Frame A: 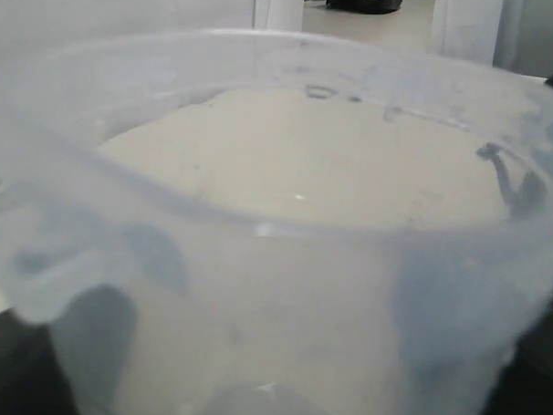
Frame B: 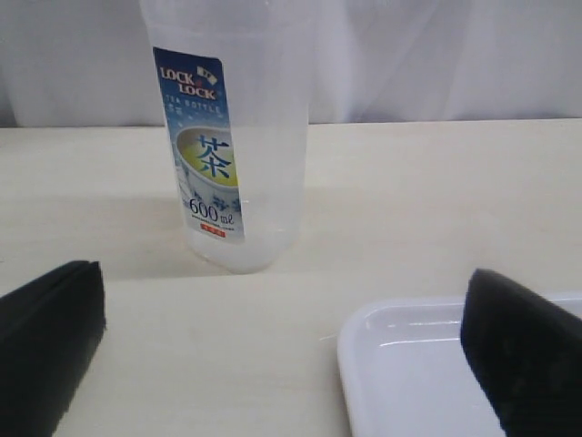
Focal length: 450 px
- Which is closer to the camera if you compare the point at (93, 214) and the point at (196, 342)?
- The point at (196, 342)
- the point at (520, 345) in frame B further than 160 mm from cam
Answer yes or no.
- No
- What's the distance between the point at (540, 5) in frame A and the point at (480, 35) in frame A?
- Approximately 1714 mm
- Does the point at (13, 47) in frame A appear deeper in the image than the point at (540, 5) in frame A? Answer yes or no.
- No
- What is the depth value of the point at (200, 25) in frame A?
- Approximately 640 mm
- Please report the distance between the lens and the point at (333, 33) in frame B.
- Approximately 369 mm
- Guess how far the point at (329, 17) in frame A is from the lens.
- Approximately 1599 mm
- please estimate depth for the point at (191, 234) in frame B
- Approximately 249 mm
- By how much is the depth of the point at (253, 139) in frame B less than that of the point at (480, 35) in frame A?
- 727 mm
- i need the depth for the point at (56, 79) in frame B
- Approximately 371 mm
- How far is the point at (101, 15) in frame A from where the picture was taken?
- Approximately 469 mm
